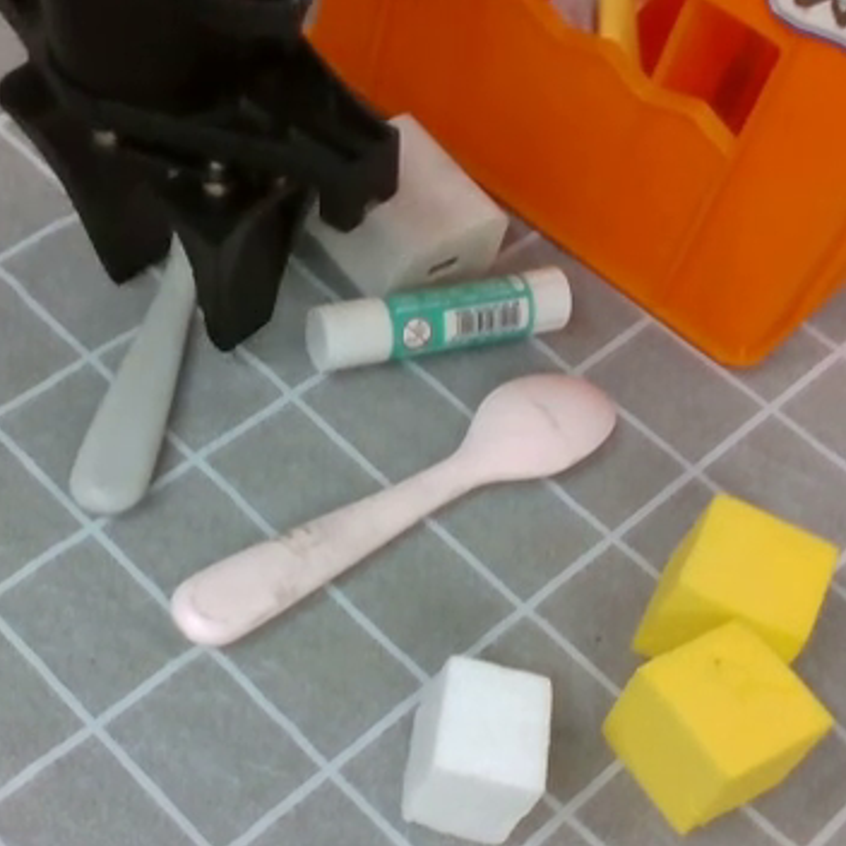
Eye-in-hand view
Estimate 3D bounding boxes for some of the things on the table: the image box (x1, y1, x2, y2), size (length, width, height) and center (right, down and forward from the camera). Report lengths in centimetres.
1. white block: [401, 659, 553, 844]; [3.4, 3.1, 3.8]; [1.1, 8.6, 36.9] cm
2. glue stick: [305, 267, 572, 373]; [8.7, 1.9, 2.1]; [0.4, -2.7, 46.9] cm

